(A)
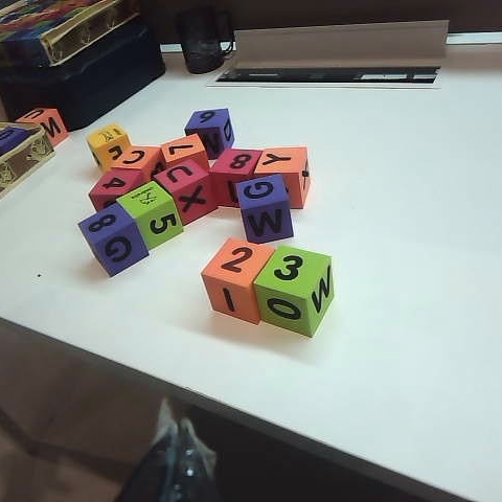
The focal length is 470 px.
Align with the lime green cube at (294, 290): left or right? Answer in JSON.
{"answer": "right"}
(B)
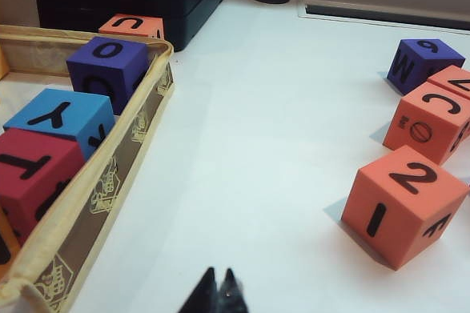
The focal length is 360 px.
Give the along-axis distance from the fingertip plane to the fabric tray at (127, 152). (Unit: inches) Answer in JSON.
{"answer_in": 6.5}
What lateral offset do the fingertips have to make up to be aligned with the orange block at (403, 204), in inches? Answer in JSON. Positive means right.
{"right_in": 3.8}
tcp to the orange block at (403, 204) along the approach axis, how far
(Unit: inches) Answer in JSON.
{"answer_in": 4.1}
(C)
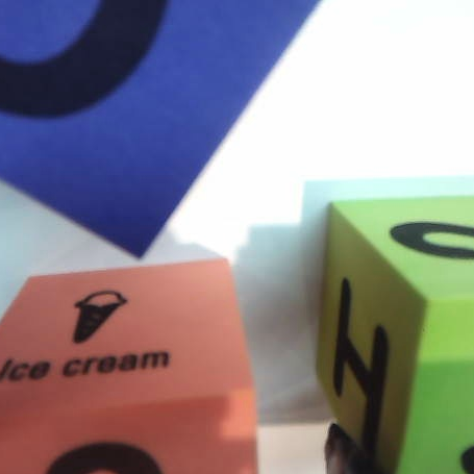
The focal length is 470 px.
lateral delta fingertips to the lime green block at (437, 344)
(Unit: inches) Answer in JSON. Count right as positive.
{"right_in": 1.7}
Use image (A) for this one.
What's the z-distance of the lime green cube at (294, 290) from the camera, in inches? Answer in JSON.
{"answer_in": 15.1}
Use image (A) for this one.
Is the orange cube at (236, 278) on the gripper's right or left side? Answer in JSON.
{"answer": "right"}
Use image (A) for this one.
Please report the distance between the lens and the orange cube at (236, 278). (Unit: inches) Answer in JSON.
{"answer_in": 16.0}
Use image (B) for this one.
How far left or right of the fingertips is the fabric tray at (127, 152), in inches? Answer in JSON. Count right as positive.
{"right_in": -3.4}
